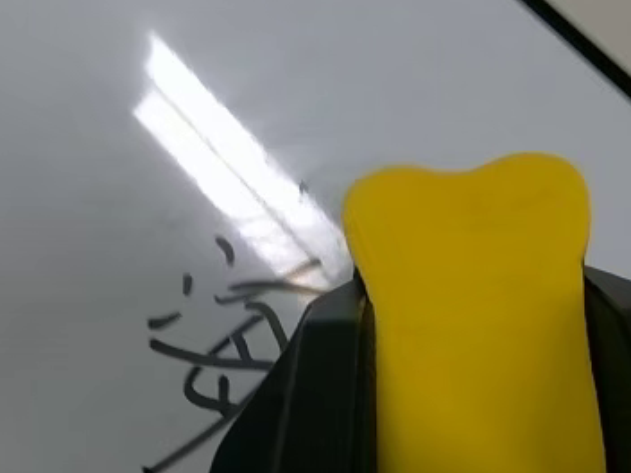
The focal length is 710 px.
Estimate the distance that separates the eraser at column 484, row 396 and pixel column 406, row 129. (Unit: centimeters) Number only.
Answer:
6.3
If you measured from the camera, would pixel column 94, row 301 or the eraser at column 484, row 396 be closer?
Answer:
eraser at column 484, row 396
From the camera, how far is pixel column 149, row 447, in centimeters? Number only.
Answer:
11.2
